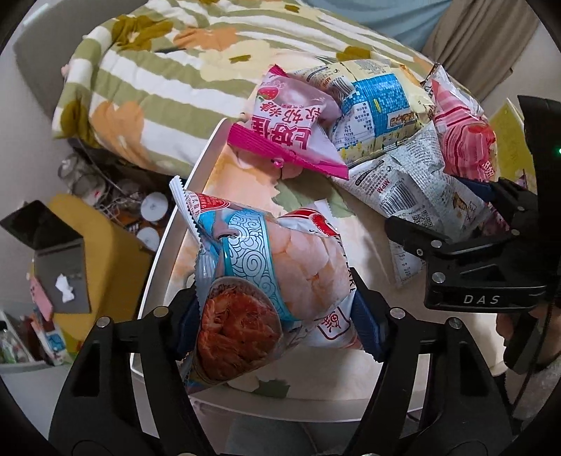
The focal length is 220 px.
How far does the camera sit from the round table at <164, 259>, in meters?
It's 0.119 meters away.
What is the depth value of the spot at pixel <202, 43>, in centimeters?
I'd estimate 53.1 centimeters.
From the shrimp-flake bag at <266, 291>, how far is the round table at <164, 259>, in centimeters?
7.8 centimeters or so.
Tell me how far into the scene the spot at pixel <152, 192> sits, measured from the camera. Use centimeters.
I'd estimate 80.4 centimeters.
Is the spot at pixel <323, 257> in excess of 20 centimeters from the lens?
No.
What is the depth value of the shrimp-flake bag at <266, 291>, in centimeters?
8.1 centimeters or so.
